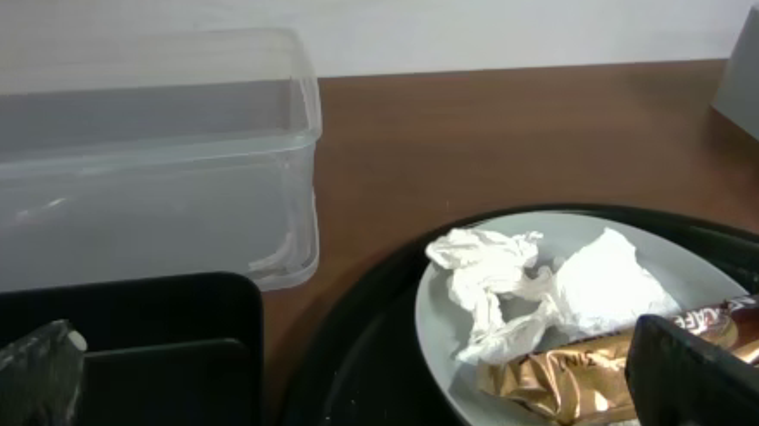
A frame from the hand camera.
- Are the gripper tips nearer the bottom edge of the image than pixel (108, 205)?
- Yes.
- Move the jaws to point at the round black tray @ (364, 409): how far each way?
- 0.2 cm to the right and 15.9 cm down, roughly.
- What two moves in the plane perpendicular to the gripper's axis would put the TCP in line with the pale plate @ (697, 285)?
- The in-plane displacement from the gripper axis to the pale plate @ (697, 285) amounts to 19.8 cm to the right and 14.2 cm down.
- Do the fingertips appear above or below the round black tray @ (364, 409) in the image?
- The fingertips appear above the round black tray @ (364, 409) in the image.
